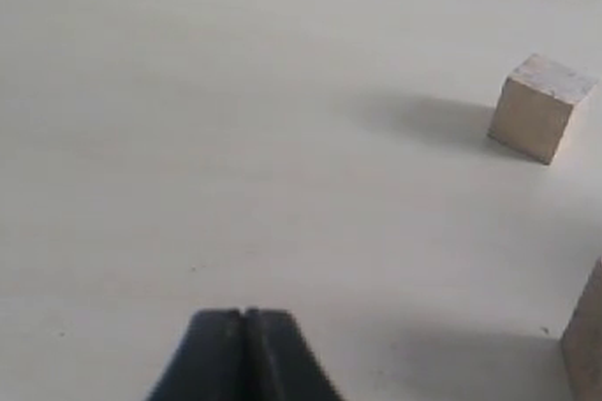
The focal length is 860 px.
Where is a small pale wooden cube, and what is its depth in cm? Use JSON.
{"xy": [544, 94], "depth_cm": 45.9}
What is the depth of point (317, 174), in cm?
44.8
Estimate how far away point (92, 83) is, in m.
0.50
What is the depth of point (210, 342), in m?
0.10
